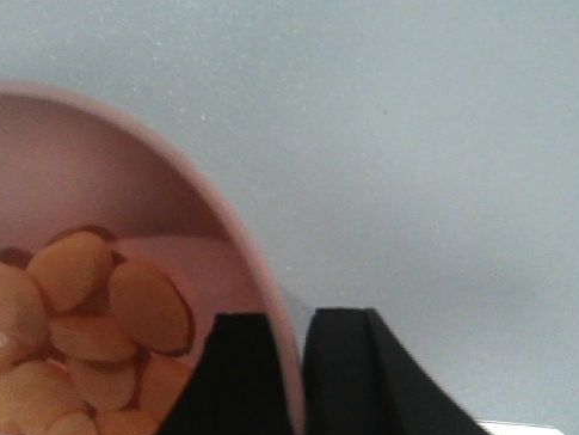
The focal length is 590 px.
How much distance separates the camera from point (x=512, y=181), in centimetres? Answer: 17.0 cm
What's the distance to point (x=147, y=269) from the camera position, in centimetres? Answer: 15.5 cm
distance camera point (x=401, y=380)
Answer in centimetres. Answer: 8.9 cm
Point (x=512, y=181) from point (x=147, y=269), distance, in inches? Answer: 4.1 in
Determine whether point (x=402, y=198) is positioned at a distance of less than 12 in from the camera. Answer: Yes
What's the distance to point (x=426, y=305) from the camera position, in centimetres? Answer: 17.0 cm
